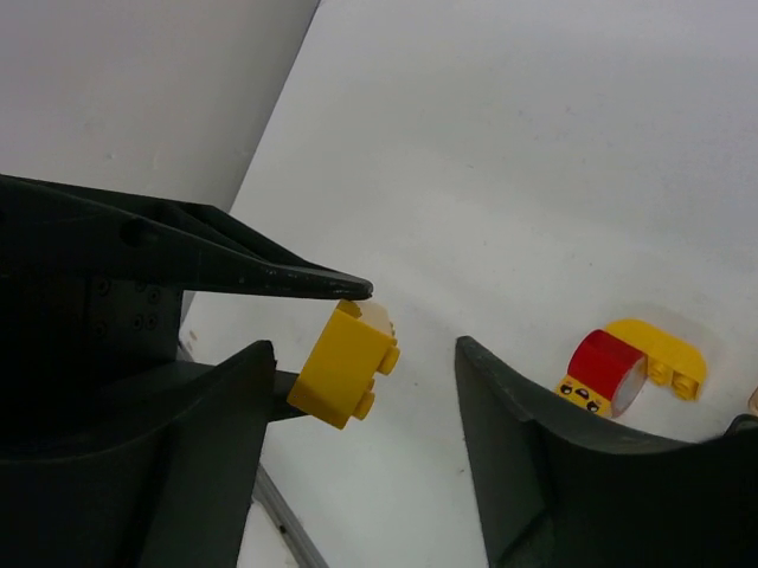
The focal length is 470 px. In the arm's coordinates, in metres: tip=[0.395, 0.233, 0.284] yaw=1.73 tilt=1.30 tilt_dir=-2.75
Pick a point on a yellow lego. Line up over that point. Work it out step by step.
Yellow lego: at (357, 346)
Spot straight below the gripper: (365, 347)
Offset right in the picture: about 0.008 m
Offset up in the picture: about -0.002 m
Picture right, in the arm's axes = (cos(yaw), sin(yaw)) = (cos(1.73), sin(1.73)) = (-0.159, 0.987)
Picture up, in the arm's axes = (-sin(yaw), cos(yaw)) = (-0.987, -0.159)
Move = offset right * picture right + offset up * picture up = 0.008 * (-0.159, 0.987) + (-0.002) * (-0.987, -0.159) = (0.001, 0.008) m
Target = tip + move = (0.395, 0.233) + (0.001, 0.008) = (0.396, 0.241) m
Distance to move = sqrt(0.001^2 + 0.008^2) = 0.008 m
Lined up already (within 0.02 m)? 0.008 < 0.02, so yes
